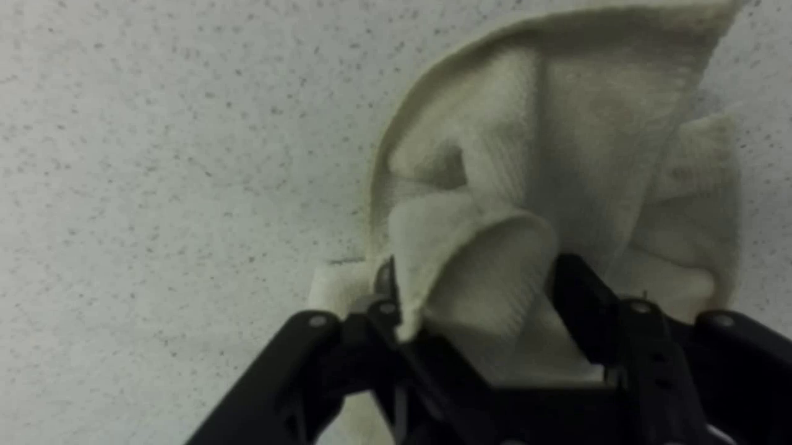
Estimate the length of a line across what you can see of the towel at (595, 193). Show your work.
True span ~ 13.5 cm
Edges: (367, 195), (736, 192)
Apparent span = sqrt((736 - 367)**2 + (195 - 192)**2) = 369 px
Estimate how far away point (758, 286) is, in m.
0.192
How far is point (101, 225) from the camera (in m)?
0.167
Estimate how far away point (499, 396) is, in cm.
8.4
